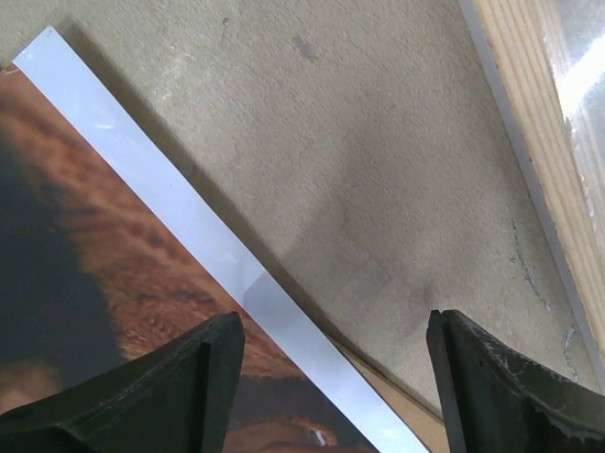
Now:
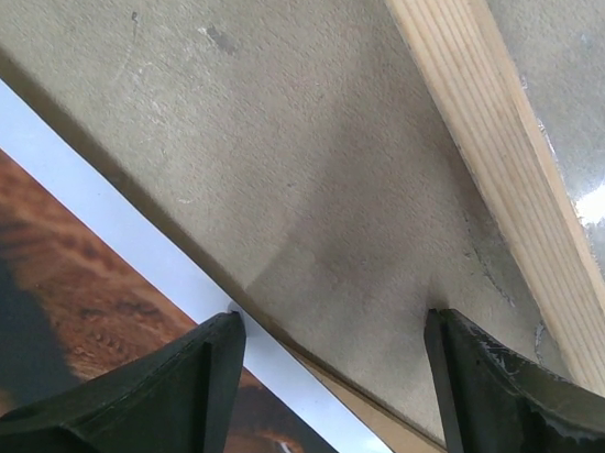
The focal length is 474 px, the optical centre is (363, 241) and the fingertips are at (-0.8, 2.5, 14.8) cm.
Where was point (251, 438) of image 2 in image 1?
[287, 425]
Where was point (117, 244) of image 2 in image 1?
[182, 234]
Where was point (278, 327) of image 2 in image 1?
[326, 319]
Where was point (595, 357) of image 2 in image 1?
out of view
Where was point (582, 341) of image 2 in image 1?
out of view
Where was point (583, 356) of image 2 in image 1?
out of view
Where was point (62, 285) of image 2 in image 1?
[123, 270]
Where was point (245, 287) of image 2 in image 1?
[299, 280]
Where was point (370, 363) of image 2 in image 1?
[410, 357]
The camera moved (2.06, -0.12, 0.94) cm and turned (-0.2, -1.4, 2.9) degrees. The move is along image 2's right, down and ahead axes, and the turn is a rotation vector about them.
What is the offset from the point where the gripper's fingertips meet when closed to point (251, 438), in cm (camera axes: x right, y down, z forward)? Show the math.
Same point in image 1: (287, 425)
Lens distortion: small
Corrected for the turn = (287, 425) rotated by (0.2, 1.4, -2.9) degrees = (308, 426)
Shift in x = 308 - 251 = 57 px
Pixels from centre = 308 - 363 = -55 px
Depth = (focal length · move right - pixels from centre · move ahead) / shift = (474 · 2.06 - (-55) · 0.94) / 57 = (976.44 - (-51.7)) / 57 = 1028.14 / 57 = 18.0 cm
Right of the camera = (x - centre x) · depth / focal length = (251 - 363) · 18.0 / 474 = -4.3 cm
Down from the camera = (y - centre y) · depth / focal length = (438 - 241) · 18.0 / 474 = 7.5 cm
From the fingertips = (right, down, depth) - fingertips = (-4.3, 7.5, 18.0) - (-0.8, 2.5, 14.8) = (-3.5, 5.0, 3.2) cm
Is that point where the fingertips would close? no
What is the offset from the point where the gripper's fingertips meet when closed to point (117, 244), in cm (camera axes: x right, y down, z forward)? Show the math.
Same point in image 1: (182, 234)
Lens distortion: small
Corrected for the turn = (182, 234) rotated by (0.2, 1.4, -2.9) degrees = (195, 241)
Shift in x = 195 - 117 = 78 px
Pixels from centre = 195 - 363 = -168 px
Depth = (focal length · move right - pixels from centre · move ahead) / shift = (474 · 2.06 - (-168) · 0.94) / 78 = (976.44 - (-157.92)) / 78 = 1134.36 / 78 = 14.5 cm
Right of the camera = (x - centre x) · depth / focal length = (117 - 363) · 14.5 / 474 = -7.5 cm
Down from the camera = (y - centre y) · depth / focal length = (244 - 241) · 14.5 / 474 = 0.1 cm
From the fingertips = (right, down, depth) - fingertips = (-7.5, 0.1, 14.5) - (-0.8, 2.5, 14.8) = (-6.7, -2.4, -0.3) cm
Is that point where the fingertips would close? no
